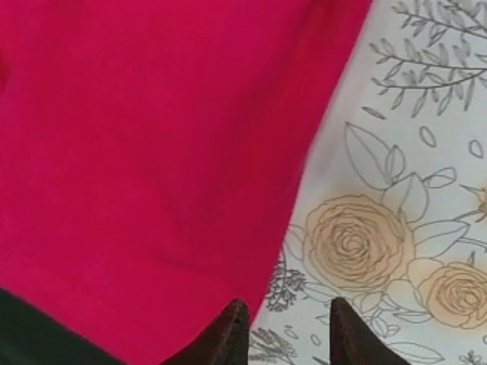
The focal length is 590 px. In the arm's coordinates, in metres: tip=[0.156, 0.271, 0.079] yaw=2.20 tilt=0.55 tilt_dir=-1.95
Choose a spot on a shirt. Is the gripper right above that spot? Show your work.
Shirt: at (116, 67)
Spot straight below the gripper: (348, 217)
Offset right in the image ≈ -0.081 m
Offset up in the image ≈ 0.049 m
Image right, in the arm's axes = (cos(yaw), sin(yaw)) = (cos(2.20), sin(2.20)) = (-0.589, 0.808)
Image up, in the arm's axes = (-sin(yaw), cos(yaw)) = (-0.808, -0.589)
Move = offset right × image right + offset up × image up = -0.081 × (-0.589, 0.808) + 0.049 × (-0.808, -0.589) = (0.008, -0.094) m
Target = tip + move = (0.156, 0.271) + (0.008, -0.094) = (0.164, 0.177) m
Length of the move = √(0.008² + (-0.094)²) = 0.094 m
Lined up (within 0.02 m)? 0.094 ≥ 0.02, so no
